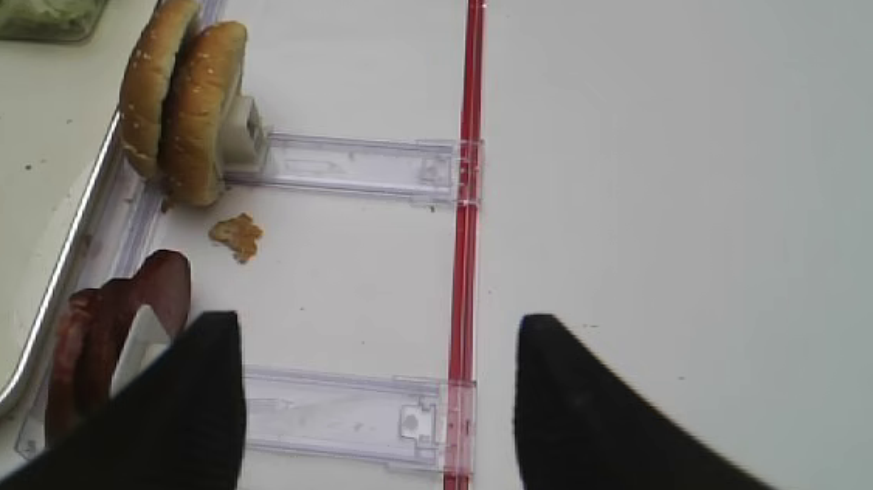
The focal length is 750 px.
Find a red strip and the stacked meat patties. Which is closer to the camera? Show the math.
Red strip: at (470, 202), depth ≈ 37.5 cm
Stacked meat patties: at (113, 334), depth ≈ 27.8 cm
Depths: 27.8 < 37.5
Closer: stacked meat patties
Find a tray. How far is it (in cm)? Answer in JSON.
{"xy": [36, 124], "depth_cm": 40.7}
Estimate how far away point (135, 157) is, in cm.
34.2
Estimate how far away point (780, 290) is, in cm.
34.7
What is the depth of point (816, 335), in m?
0.33
